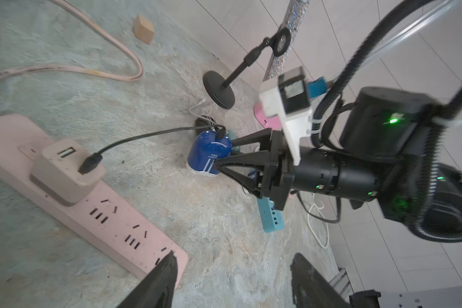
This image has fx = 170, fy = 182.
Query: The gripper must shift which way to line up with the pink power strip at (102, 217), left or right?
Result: left
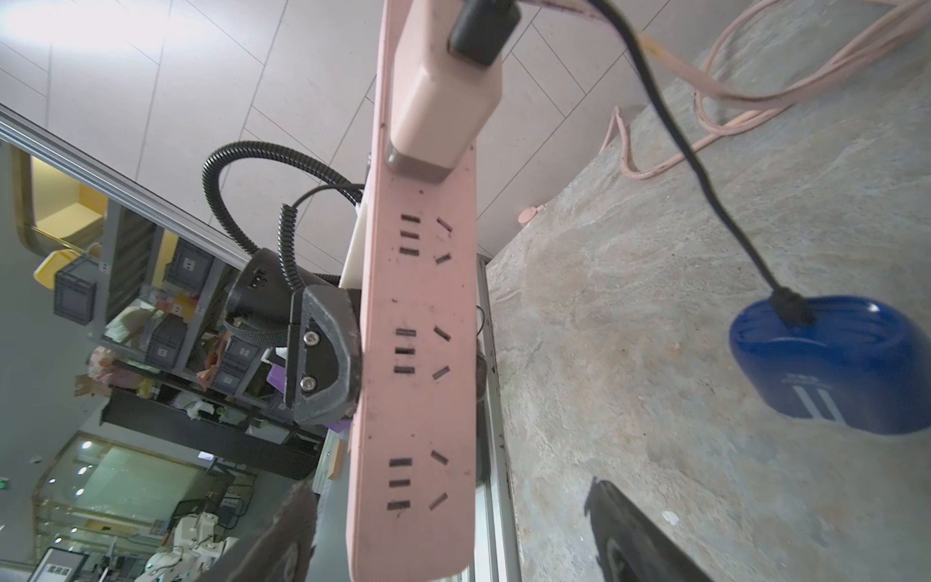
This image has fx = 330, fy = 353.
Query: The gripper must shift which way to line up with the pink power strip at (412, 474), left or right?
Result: left
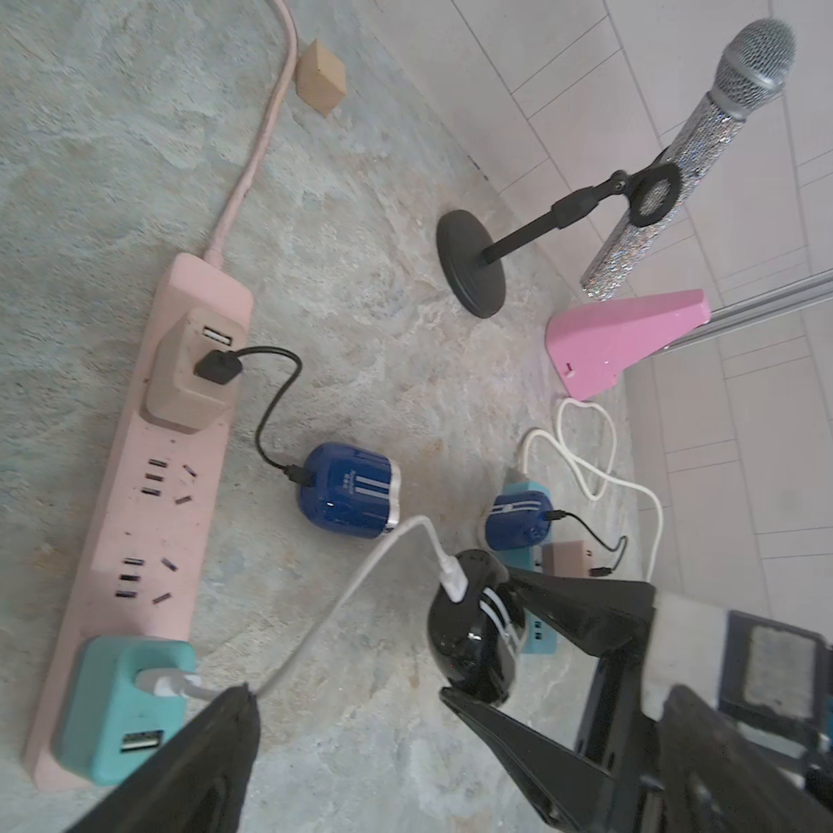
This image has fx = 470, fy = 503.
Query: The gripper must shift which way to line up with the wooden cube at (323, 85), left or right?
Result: left
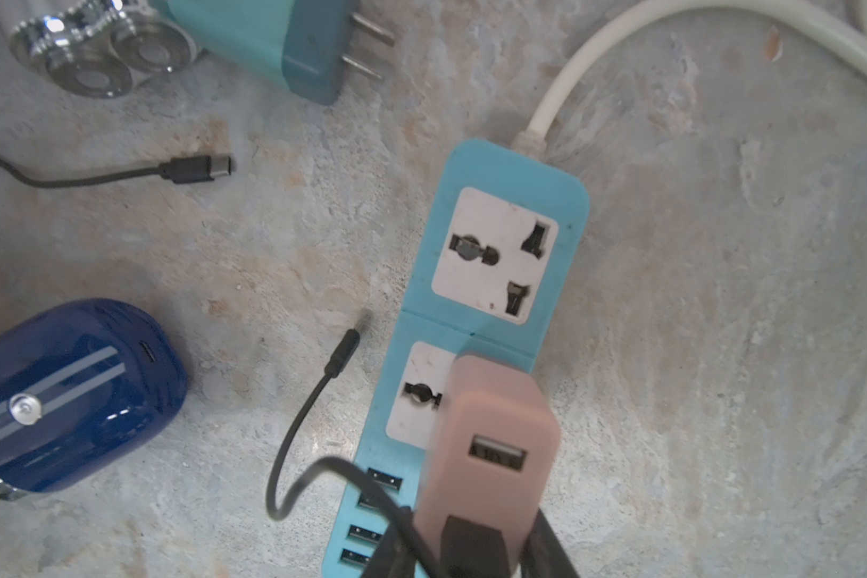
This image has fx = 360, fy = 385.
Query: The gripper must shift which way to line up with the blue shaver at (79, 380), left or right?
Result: left
